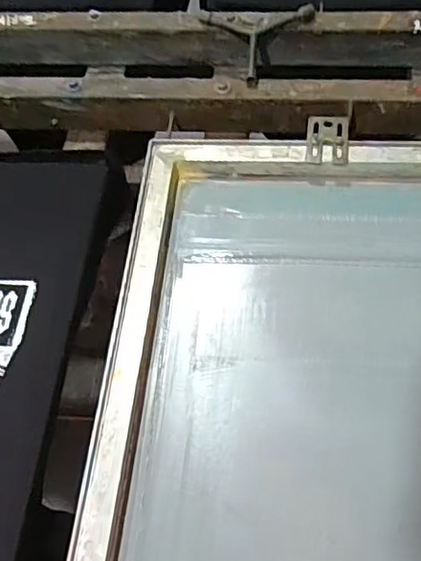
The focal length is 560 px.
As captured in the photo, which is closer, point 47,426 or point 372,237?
point 47,426

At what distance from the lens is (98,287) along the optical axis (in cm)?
80.0

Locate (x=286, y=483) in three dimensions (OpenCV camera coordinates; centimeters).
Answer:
(7.3, 19.6, 51.6)

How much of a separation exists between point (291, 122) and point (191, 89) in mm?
138

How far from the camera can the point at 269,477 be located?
1.711 ft

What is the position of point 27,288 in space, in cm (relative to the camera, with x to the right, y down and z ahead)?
(-21.1, 1.3, 68.0)

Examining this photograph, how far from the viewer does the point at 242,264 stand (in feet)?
2.186

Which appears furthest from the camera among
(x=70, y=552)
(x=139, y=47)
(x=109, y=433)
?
(x=139, y=47)

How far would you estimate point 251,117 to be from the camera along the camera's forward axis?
0.770 metres

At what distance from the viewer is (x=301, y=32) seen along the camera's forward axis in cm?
82.4

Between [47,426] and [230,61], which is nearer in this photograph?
[47,426]

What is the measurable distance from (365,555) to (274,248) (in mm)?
358

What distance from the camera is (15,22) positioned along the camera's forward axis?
900 mm

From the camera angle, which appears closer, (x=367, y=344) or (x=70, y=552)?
(x=70, y=552)

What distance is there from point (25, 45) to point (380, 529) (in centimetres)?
82.7

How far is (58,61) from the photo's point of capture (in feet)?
2.972

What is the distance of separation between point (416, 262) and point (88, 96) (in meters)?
0.485

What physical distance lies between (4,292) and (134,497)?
0.299m

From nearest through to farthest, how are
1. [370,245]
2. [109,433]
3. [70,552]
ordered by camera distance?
[70,552], [109,433], [370,245]

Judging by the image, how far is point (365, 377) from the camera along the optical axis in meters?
0.561

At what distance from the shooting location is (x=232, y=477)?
0.528m

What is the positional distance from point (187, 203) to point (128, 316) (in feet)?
0.617

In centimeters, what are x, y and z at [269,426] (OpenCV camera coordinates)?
(6.0, 14.9, 55.0)
